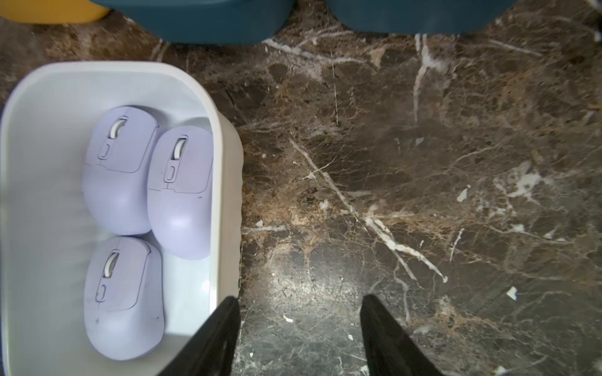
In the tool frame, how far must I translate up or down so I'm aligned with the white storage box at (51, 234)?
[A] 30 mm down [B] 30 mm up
A

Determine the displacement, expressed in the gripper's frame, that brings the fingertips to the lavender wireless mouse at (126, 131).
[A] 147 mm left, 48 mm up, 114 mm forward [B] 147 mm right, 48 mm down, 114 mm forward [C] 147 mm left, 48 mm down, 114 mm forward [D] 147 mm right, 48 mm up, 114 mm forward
A

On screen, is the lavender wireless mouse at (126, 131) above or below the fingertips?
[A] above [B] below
A

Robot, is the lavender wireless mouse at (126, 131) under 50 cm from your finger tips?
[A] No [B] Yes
B

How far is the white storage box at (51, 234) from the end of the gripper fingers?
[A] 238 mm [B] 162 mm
A

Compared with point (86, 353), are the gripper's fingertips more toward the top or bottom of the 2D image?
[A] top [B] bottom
A

